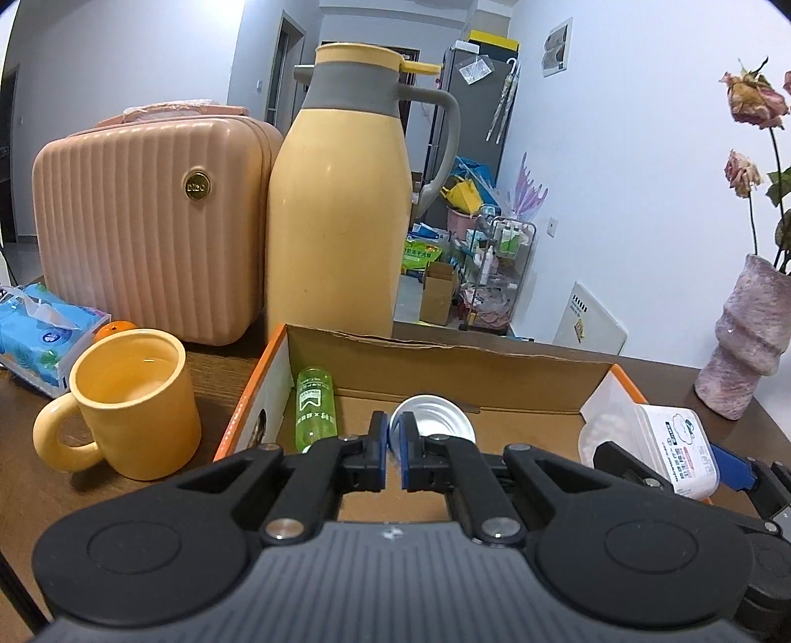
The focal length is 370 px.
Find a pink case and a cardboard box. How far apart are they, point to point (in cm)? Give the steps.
Pink case: at (127, 246), depth ~ 28.9 cm
Cardboard box: at (440, 282), depth ~ 203.5 cm
Gap across the image ~ 55.3 cm
Depth gap = 203.5 - 28.9 = 174.6 cm
Straight-line distance = sqrt(gap across the image**2 + depth gap**2) = sqrt(55.3**2 + 174.6**2) = 183.1 cm
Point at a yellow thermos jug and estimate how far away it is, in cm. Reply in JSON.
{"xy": [341, 179], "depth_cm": 28.4}
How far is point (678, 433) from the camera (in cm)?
15.4
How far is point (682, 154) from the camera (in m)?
0.722
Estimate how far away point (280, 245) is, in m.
0.312
